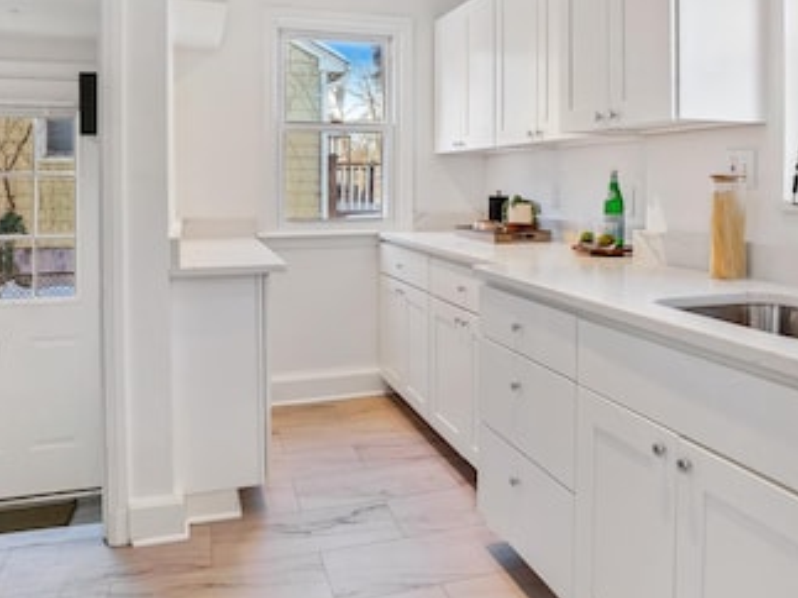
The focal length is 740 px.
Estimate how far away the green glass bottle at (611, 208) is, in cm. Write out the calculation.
Opposite edges: (613, 170), (613, 245)
True span ~ 31.0 cm
Span in the image = 245 - 170 = 75 px
Distance = focal length * true span / span in the image = 740 * 31.0 / 75 = 305.9 cm
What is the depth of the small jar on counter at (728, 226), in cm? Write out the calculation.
Opposite edges: (729, 172), (728, 280)
True span ~ 32.3 cm
Span in the image = sqrt((729 - 728)**2 + (280 - 172)**2) = 108 px
Distance = focal length * true span / span in the image = 740 * 32.3 / 108 = 221.3 cm
